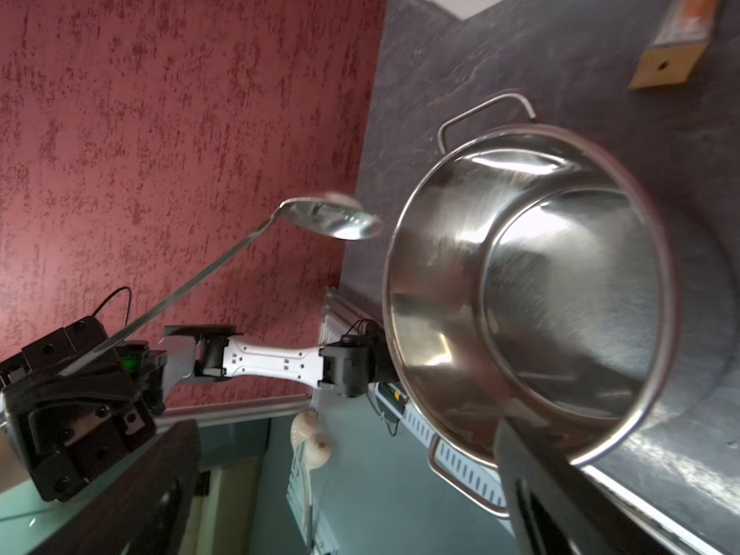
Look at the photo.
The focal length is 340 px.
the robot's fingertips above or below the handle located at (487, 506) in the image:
above
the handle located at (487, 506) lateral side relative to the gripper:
right
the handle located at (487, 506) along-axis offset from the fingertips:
88 mm
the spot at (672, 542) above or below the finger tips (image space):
below
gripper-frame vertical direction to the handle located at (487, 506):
down
